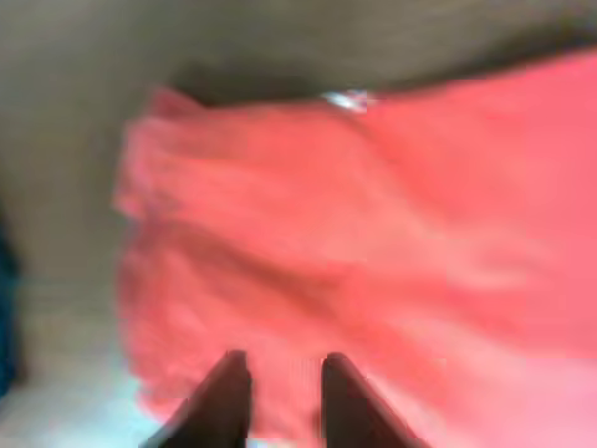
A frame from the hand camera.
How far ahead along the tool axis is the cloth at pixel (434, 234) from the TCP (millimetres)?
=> 129 millimetres
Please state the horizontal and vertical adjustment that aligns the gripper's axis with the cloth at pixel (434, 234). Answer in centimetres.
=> Right by 8.3 centimetres, down by 2.8 centimetres
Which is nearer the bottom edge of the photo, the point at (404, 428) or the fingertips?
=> The point at (404, 428)
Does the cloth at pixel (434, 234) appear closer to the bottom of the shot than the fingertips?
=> No
